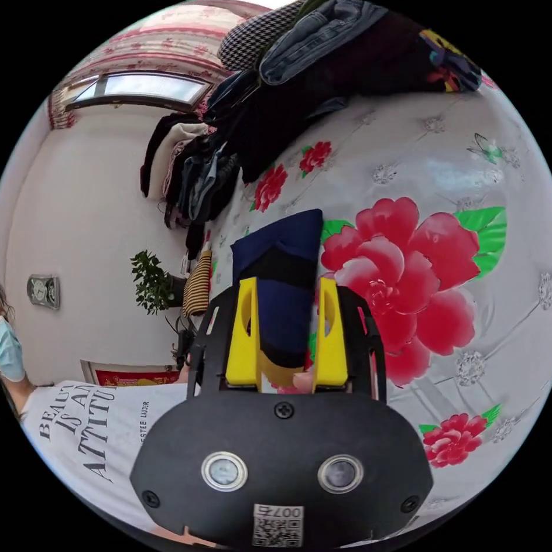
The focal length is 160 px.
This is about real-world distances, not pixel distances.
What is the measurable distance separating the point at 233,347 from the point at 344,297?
0.069 meters

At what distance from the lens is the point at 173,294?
81.3 cm

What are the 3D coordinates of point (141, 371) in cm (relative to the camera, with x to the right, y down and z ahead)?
(-123.5, 85.5, 103.8)

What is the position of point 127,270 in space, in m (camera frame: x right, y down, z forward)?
(-1.194, -0.056, 1.008)

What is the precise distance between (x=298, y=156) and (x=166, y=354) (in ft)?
5.236

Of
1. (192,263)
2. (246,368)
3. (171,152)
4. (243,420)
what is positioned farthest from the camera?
(192,263)

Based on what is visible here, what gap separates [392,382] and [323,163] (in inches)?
12.28

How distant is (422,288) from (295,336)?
0.485 ft

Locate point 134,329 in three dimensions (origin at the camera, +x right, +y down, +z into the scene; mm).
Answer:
(-1152, 423, 994)

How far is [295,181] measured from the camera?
28.6 centimetres

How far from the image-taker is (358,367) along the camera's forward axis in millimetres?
59

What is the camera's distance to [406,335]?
0.378ft

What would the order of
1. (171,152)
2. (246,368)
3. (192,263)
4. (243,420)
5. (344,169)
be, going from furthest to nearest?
(192,263) → (171,152) → (344,169) → (246,368) → (243,420)

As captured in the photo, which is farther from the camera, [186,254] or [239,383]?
[186,254]

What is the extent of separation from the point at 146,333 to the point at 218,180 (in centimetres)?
129.9

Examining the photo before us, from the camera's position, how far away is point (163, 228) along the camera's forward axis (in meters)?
1.181

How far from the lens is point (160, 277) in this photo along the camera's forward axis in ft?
2.836

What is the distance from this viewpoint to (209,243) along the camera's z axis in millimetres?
722

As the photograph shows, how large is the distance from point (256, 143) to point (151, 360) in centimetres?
162.6

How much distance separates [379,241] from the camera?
15.1cm

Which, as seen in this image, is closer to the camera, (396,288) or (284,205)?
(396,288)

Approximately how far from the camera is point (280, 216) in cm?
30.9

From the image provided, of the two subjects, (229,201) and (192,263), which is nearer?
(229,201)
